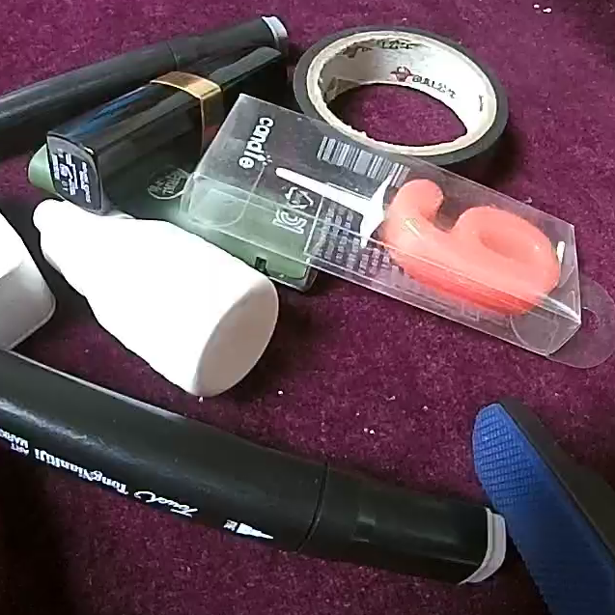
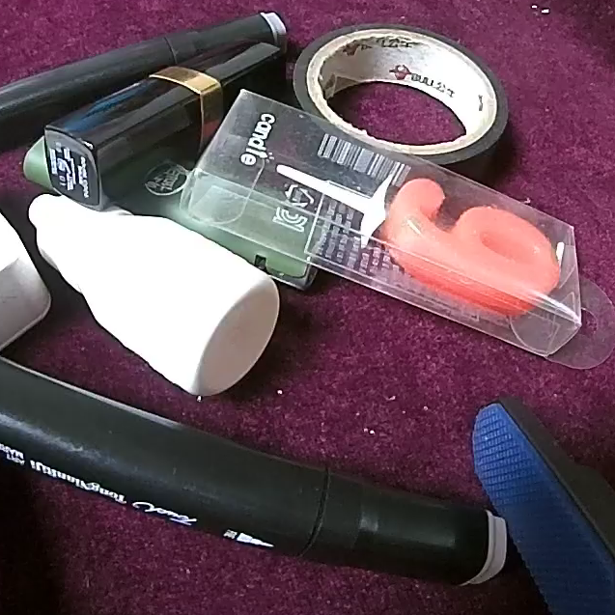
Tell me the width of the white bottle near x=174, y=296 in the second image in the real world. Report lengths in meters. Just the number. 0.025
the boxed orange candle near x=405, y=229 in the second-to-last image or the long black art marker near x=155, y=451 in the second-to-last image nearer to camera long black art marker
